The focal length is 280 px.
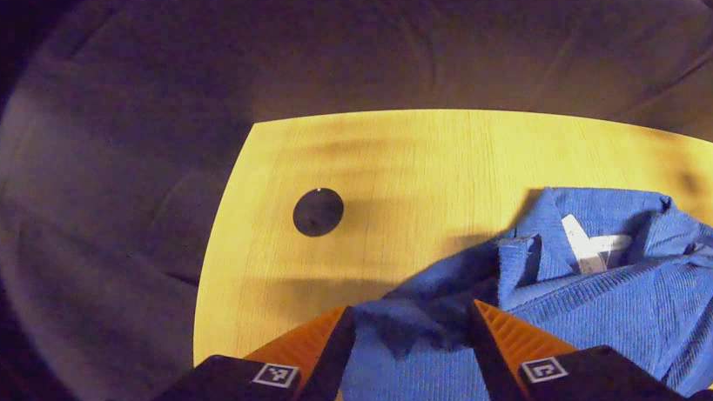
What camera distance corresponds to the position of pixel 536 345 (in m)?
0.07

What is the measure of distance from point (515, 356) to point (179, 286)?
0.52 meters

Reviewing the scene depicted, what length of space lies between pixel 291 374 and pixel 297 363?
0.050 ft

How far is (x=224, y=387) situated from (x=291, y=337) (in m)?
0.05

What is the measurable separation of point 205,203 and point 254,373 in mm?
423

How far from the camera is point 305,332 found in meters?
0.12

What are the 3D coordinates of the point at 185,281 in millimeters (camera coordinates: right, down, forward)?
(-322, 160, 425)

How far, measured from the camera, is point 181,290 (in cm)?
41.5

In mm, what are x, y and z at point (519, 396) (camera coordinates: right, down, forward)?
(43, 64, 50)

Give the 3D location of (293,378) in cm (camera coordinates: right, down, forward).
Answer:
(-2.4, 6.5, 7.3)

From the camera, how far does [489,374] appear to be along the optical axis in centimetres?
8.3

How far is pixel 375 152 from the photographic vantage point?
315mm

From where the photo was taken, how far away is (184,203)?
0.39m

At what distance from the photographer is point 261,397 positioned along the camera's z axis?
0.196 feet

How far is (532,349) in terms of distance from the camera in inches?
2.89

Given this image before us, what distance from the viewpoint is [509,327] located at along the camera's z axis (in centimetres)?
9.4
